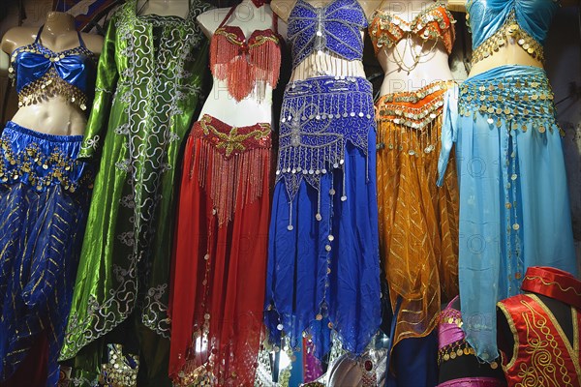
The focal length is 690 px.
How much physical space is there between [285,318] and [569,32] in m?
1.61

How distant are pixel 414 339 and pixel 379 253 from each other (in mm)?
314

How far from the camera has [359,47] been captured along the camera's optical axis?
8.73 feet

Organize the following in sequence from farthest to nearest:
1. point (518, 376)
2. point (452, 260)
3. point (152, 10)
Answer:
point (152, 10)
point (452, 260)
point (518, 376)

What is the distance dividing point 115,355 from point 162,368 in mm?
256

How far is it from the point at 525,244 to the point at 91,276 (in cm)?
154

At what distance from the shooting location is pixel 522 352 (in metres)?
1.84

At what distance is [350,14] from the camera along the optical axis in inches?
106

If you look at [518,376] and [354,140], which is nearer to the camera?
[518,376]

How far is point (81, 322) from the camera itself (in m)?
2.51

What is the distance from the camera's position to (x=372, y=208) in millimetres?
2430

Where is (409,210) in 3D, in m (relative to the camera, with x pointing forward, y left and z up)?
(2.41, -0.41, -0.06)

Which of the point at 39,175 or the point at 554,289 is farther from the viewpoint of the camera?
the point at 39,175

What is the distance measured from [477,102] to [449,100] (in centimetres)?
10

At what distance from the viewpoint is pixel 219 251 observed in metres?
2.53

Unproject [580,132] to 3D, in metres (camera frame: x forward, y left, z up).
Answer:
(2.65, -1.11, 0.23)

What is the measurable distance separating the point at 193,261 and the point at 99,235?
0.39 m

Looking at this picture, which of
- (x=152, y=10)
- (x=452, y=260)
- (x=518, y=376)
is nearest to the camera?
(x=518, y=376)

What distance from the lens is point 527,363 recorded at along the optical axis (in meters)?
1.83

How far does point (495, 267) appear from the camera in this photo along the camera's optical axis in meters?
2.23

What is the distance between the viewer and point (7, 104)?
3.43 m

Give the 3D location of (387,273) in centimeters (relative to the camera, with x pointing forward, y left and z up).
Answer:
(239, -34, -28)

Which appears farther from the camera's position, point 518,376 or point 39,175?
point 39,175
